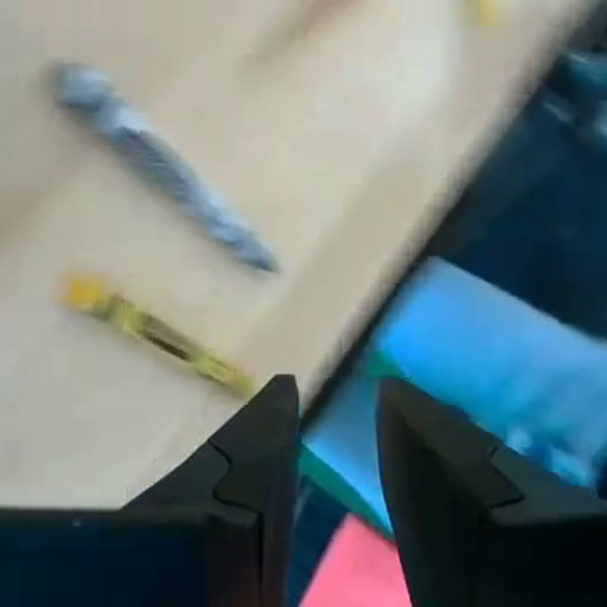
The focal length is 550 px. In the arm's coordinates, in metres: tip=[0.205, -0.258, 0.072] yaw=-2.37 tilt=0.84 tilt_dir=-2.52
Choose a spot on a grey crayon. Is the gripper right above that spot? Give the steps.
Grey crayon: at (83, 91)
Spot straight below the gripper: (119, 290)
Offset right in the picture ≈ -0.002 m
Offset up in the picture ≈ 0.055 m
Picture right, in the arm's axes = (cos(yaw), sin(yaw)) = (cos(-2.37), sin(-2.37)) = (-0.717, -0.697)
Picture up, in the arm's axes = (-sin(yaw), cos(yaw)) = (0.697, -0.717)
Move = offset right × picture right + offset up × picture up = -0.002 × (-0.717, -0.697) + 0.055 × (0.697, -0.717) = (0.040, -0.038) m
New position = tip + move = (0.205, -0.258) + (0.040, -0.038) = (0.245, -0.296) m
Distance to move = √(0.040² + (-0.038)²) = 0.055 m
Lined up (within 0.02 m)? 0.055 ≥ 0.02, so no
